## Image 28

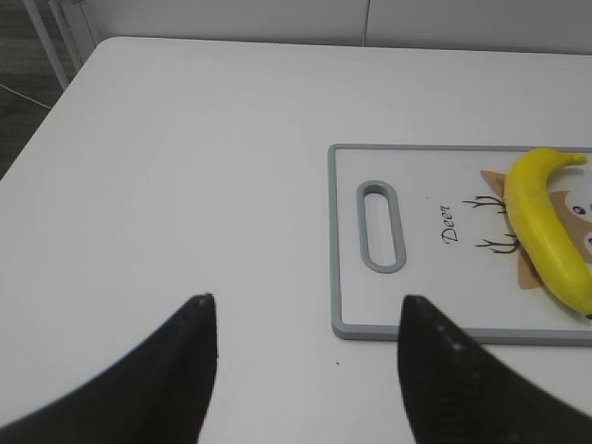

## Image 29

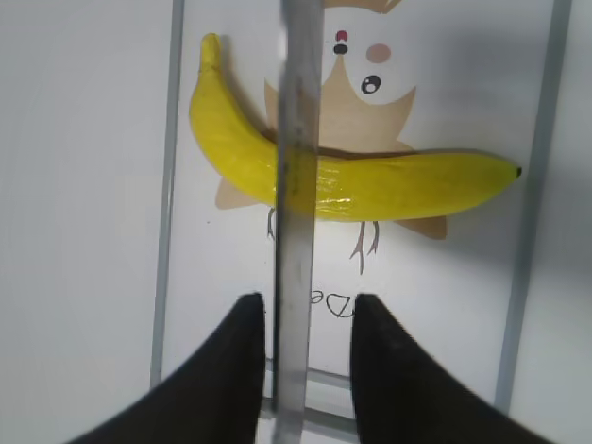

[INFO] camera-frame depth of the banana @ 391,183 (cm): 23.0
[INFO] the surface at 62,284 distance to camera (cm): 35.1
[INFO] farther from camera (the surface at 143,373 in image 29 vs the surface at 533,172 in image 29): surface at 143,373 in image 29
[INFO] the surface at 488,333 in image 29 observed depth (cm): 26.1
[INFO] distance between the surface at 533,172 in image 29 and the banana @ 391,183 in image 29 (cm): 7.9
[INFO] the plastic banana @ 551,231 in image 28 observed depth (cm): 39.3
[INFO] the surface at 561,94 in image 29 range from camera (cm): 23.9
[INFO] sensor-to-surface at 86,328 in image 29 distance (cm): 35.0
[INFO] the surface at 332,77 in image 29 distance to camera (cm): 26.4
